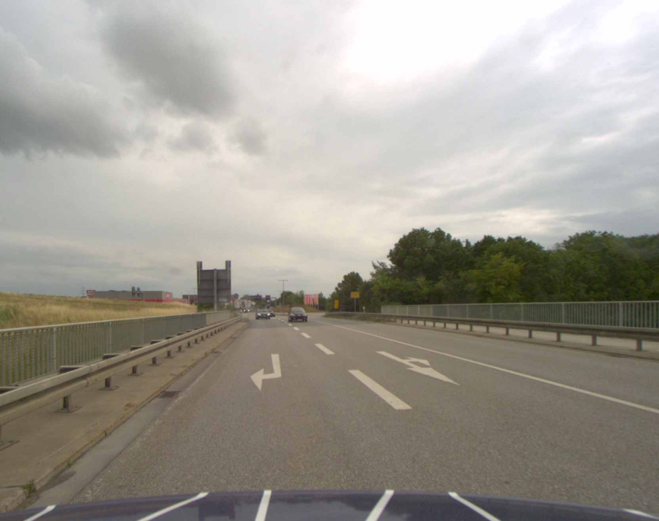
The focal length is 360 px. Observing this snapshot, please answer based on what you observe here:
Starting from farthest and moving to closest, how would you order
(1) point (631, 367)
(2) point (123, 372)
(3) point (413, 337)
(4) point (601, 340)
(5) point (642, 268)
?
(5) point (642, 268) → (3) point (413, 337) → (4) point (601, 340) → (1) point (631, 367) → (2) point (123, 372)

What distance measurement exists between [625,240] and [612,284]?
5448 mm

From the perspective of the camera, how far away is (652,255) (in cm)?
4821

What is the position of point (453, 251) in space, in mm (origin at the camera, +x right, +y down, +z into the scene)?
(15943, -881, 52580)

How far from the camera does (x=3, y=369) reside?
4251 millimetres

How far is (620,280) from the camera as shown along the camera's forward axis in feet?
162

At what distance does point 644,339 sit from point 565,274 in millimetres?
33691

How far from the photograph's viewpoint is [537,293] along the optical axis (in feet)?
127

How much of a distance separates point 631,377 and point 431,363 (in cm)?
367

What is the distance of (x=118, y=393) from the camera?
582 cm

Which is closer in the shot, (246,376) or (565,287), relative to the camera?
(246,376)

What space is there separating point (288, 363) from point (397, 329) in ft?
39.1

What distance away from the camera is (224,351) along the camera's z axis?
1268 centimetres

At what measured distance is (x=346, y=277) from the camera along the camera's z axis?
72385 mm

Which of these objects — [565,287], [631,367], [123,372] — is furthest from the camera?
[565,287]

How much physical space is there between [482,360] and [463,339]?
5590 mm

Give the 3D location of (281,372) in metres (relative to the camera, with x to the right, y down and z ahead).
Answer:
(-1.22, 2.78, 8.69)

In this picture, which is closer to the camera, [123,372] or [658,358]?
[123,372]

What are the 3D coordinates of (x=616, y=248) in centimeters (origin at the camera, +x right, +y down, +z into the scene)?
(3056, -79, 4596)

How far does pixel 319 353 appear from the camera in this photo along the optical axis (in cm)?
1127

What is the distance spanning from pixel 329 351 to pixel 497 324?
27.0 ft

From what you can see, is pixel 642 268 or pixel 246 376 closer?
pixel 246 376

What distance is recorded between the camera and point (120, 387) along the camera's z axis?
6.27m
